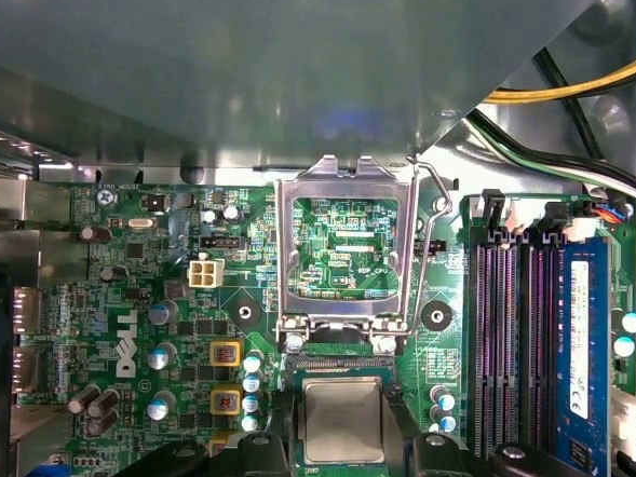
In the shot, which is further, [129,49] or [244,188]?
[244,188]

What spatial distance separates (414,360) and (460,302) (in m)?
0.03

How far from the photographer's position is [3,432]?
115 mm

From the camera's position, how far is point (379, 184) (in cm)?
14.2

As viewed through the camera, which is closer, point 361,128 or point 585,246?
point 361,128

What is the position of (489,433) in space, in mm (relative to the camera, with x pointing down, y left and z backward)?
(75, -66, -163)

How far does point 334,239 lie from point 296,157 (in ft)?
0.12

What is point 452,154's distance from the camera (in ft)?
0.58

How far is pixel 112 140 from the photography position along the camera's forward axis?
5.33 inches

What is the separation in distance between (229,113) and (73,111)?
0.04 m

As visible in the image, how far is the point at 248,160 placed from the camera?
159mm

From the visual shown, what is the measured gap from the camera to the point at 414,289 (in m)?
0.16

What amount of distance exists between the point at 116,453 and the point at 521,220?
17.8cm

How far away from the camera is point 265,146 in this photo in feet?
0.45

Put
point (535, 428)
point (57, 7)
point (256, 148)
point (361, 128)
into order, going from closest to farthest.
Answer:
point (57, 7) → point (361, 128) → point (256, 148) → point (535, 428)

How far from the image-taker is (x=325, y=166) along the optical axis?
0.451 feet

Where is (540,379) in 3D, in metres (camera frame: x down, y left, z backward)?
(0.054, -0.085, -0.162)

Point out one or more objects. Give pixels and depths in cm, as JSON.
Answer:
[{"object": "green motherboard", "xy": [132, 302], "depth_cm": 16.7}, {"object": "cpu", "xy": [343, 421], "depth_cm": 15.9}, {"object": "metal load plate", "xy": [346, 182], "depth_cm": 14.1}]
